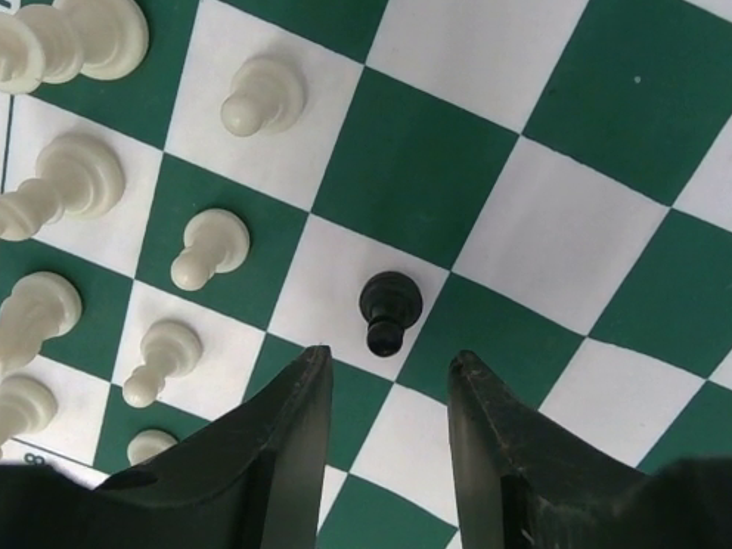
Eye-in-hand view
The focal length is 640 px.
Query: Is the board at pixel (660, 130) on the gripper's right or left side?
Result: right
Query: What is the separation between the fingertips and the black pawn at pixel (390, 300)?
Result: around 0.6 inches
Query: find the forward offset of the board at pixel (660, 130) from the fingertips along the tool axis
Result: around 1.2 inches
